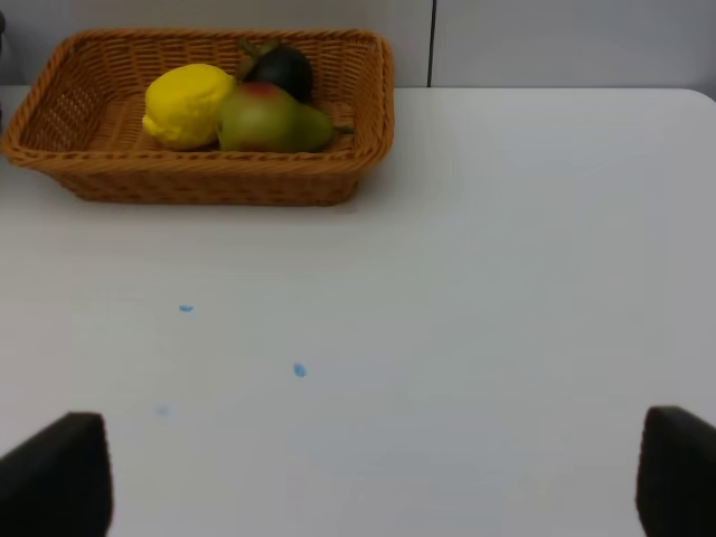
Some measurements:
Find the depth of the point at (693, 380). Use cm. 42.7 centimetres
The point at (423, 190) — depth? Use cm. 56.6 centimetres
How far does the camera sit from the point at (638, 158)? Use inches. 23.1 inches
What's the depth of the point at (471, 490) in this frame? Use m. 0.382 metres
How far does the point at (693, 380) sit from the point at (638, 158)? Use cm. 23.4 centimetres
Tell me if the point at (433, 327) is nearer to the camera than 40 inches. yep
